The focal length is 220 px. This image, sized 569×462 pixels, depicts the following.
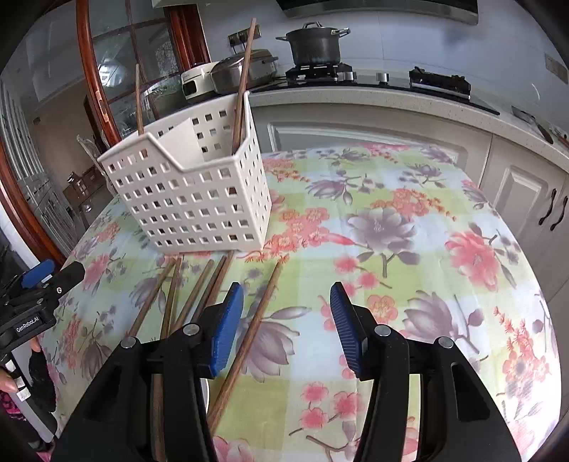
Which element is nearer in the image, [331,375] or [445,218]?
[331,375]

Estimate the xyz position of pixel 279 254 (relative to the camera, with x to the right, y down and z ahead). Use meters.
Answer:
(-0.007, 0.020, 0.222)

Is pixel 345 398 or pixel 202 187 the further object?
pixel 202 187

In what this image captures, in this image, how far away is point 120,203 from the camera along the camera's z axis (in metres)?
0.421

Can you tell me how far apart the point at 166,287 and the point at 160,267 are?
1.47 inches

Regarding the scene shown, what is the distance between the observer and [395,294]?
0.545ft

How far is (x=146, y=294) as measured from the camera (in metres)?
0.209

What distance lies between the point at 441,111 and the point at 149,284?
2.045 ft

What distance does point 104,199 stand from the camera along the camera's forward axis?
2655 mm

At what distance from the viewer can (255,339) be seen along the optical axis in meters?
0.160

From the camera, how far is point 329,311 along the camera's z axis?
0.552 feet

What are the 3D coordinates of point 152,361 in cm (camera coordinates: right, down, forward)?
(-5.0, 4.8, 6.1)

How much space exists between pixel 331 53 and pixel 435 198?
0.699 m

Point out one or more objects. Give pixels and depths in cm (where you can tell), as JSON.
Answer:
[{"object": "white perforated holder", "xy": [198, 202], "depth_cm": 18.5}, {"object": "pot", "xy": [315, 44]}, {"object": "flowered tablecloth", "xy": [409, 220], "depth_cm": 22.5}]

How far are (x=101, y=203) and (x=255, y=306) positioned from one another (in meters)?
3.903

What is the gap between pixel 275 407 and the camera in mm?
118

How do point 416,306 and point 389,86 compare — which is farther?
point 389,86

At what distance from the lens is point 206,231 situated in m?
0.211
